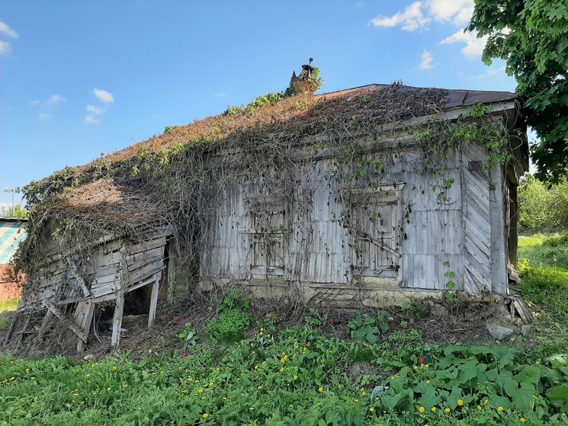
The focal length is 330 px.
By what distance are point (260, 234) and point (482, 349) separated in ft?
15.9

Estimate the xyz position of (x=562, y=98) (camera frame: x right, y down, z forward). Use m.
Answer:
(4.95, -2.04, 5.87)

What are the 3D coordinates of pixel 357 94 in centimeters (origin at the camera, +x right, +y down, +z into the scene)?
(174, -281, 779)

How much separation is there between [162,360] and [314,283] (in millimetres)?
3214

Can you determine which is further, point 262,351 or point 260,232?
point 260,232

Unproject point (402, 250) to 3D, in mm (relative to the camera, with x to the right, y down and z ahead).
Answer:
(2234, 704, 6247)

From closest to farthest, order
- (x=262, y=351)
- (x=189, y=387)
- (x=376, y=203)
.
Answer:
(x=189, y=387) < (x=262, y=351) < (x=376, y=203)

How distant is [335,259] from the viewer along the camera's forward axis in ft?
22.5

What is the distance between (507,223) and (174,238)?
7744 mm

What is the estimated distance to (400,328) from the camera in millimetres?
5662

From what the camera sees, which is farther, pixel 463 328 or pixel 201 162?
pixel 201 162

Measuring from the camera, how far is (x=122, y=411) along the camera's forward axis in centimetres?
408

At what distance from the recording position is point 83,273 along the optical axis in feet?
22.3

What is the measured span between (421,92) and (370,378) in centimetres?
540

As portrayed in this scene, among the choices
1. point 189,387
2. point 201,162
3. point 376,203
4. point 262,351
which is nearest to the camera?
point 189,387

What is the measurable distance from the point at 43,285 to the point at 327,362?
21.9 ft

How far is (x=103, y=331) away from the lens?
7365mm

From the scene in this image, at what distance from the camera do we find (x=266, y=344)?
5.74 meters

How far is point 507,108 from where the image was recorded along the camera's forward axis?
5.42 meters

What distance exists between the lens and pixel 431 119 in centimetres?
581

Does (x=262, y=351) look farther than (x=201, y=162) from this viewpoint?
No

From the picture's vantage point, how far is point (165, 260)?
907 centimetres

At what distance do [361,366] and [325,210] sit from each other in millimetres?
3201
